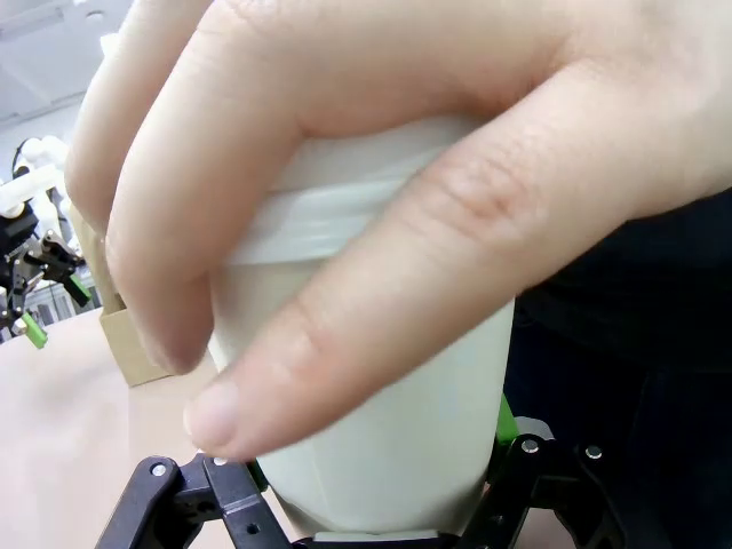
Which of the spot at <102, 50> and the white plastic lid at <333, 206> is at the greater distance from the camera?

Looks like the spot at <102, 50>.

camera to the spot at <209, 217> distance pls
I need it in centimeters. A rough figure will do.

Roughly 5 centimeters.

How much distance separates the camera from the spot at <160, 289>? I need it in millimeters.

Approximately 59 millimeters.

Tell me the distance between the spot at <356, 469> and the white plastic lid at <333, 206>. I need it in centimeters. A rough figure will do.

Roughly 5 centimeters.

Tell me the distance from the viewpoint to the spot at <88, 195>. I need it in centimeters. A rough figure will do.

I'd say 6 centimeters.

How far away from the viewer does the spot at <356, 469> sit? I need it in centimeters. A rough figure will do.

8 centimeters.

